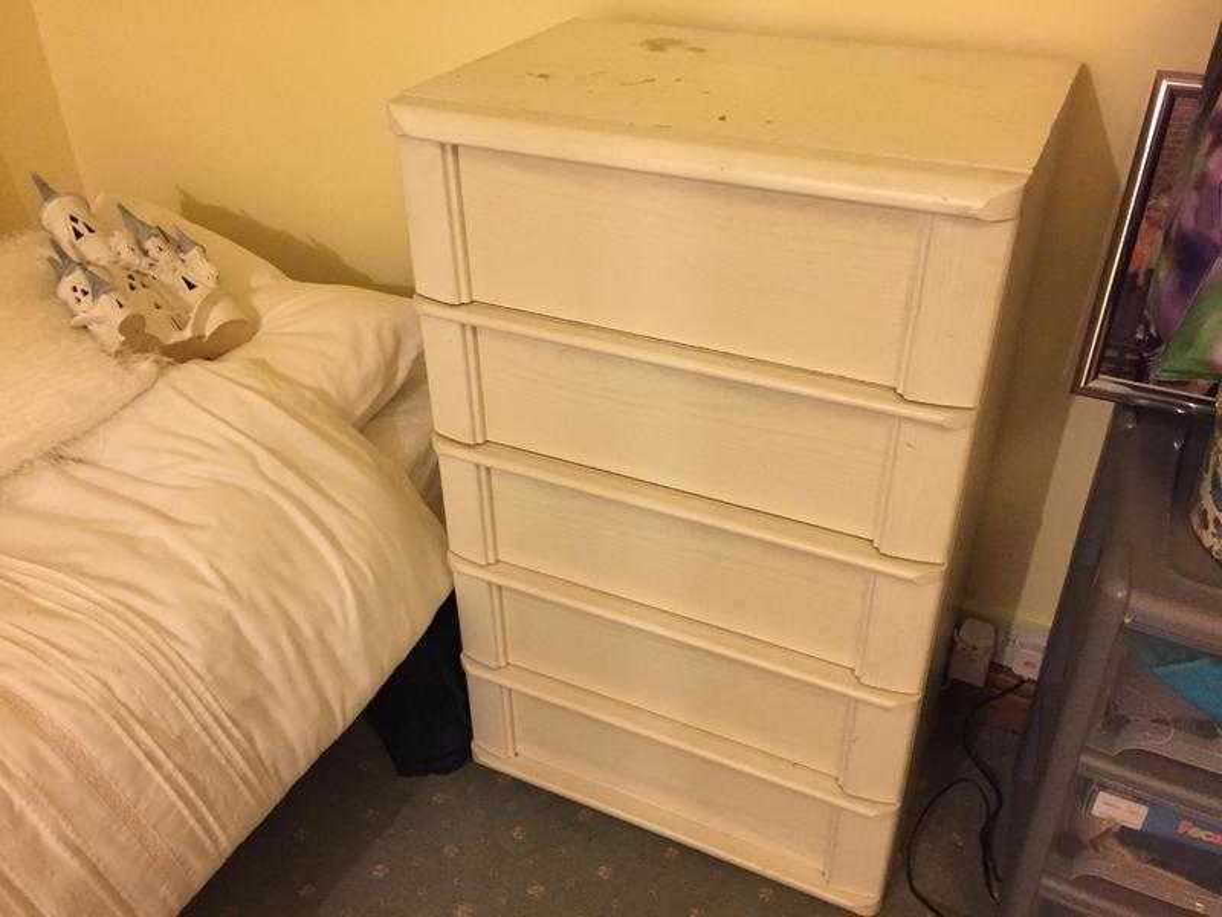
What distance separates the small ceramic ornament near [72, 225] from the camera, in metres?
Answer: About 1.840 metres.
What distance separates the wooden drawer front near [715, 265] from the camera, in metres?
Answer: About 1.449 metres.
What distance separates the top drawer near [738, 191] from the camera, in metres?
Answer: About 1.404 metres.
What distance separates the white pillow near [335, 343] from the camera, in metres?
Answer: About 1.863 metres.
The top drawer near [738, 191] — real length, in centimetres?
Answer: Somewhere around 56.3 centimetres.
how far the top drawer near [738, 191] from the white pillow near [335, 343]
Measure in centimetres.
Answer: It's about 63.7 centimetres.
